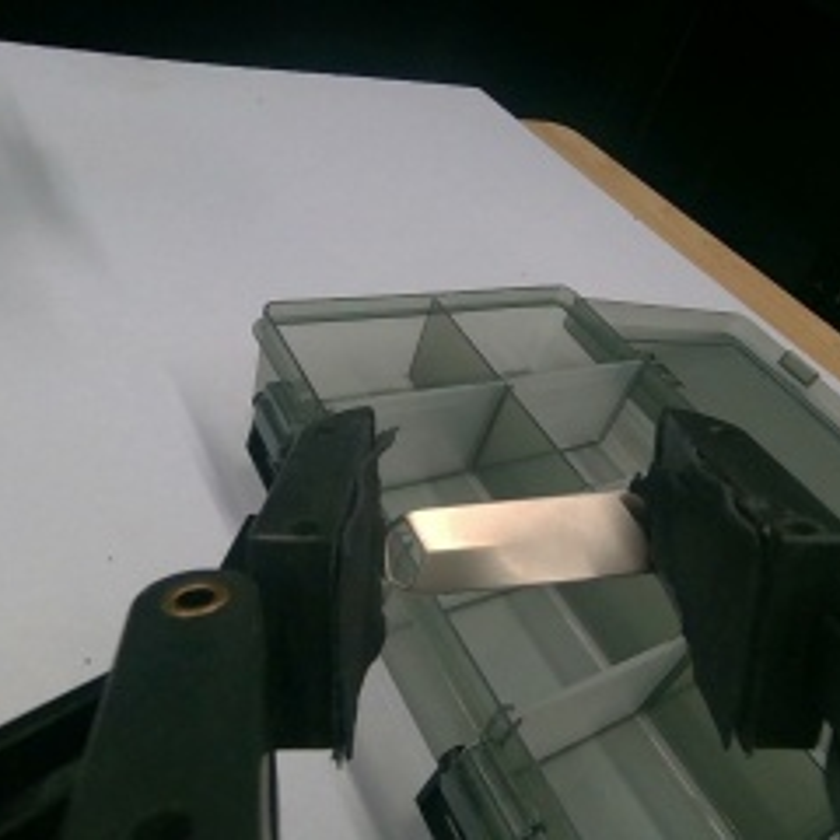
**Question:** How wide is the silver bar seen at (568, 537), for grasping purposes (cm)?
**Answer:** 1.0 centimeters

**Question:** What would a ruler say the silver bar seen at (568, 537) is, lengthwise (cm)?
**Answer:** 3.1 centimeters

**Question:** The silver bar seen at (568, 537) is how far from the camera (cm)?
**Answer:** 9.2 centimeters

